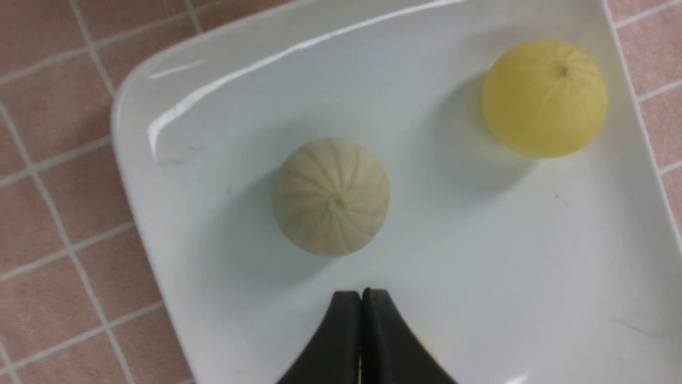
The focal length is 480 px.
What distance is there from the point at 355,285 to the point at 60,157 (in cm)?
15.3

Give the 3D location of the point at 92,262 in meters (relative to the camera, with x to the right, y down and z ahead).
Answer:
(-0.120, 0.031, 0.231)

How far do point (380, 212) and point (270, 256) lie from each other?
6.1 centimetres

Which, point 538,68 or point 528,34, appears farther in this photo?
point 528,34

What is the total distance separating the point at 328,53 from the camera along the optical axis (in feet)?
0.75

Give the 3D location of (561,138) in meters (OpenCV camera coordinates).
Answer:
(0.091, -0.025, 0.202)

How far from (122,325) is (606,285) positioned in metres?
0.24

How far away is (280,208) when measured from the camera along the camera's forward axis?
0.20m

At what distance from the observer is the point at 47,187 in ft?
0.75

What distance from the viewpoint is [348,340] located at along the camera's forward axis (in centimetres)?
8.9

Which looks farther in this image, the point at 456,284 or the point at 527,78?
the point at 456,284

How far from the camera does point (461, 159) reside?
0.24 meters

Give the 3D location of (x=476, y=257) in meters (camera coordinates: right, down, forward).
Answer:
(0.067, 0.030, 0.243)

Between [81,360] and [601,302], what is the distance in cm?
25.9

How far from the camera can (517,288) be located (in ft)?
0.81

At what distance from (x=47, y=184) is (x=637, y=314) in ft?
1.01

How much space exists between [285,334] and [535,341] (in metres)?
0.13

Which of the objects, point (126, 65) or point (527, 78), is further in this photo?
point (126, 65)

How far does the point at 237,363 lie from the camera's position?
0.23 metres

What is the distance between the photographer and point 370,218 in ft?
0.66

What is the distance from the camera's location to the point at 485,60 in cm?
24.1
